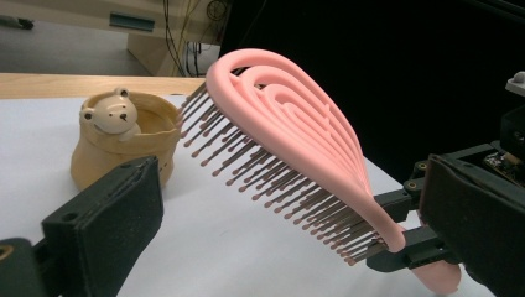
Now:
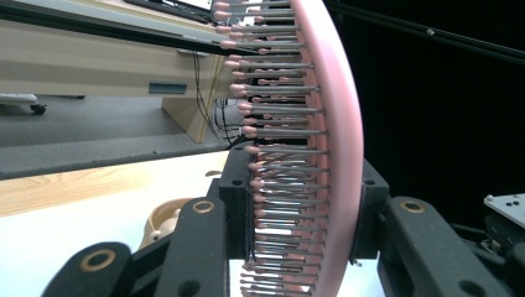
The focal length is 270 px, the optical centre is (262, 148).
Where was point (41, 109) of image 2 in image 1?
out of view
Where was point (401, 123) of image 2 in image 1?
[379, 76]
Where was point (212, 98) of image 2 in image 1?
[183, 40]
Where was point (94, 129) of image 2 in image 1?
[46, 64]
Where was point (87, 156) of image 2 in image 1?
hidden
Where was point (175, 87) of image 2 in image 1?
[140, 22]
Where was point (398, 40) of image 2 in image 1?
out of view
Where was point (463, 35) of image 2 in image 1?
out of view
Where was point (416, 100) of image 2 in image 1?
[396, 53]
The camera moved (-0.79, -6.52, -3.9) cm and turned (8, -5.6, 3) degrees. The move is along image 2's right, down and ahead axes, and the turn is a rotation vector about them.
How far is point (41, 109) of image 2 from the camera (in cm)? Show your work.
In image 1: out of view, so can't triangulate
Estimated depth ~ 155.0 cm
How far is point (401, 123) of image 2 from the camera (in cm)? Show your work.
In image 1: (379, 76)
Lens distortion: small
Without the rotation = (379, 76) rotated by (-8, 5.6, -3) degrees = (405, 106)
Parallax in y = 106 - 123 = -17 px
Pixels from centre = 106 - 148 = -42 px
Depth = (focal length * move down - pixels from centre * move ahead) / parallax = (270 * (-6.52) - (-42) * (-3.9)) / (-17) = (-1760.4 - 163.8) / (-17) = -1924.2 / (-17) = 113.2 cm
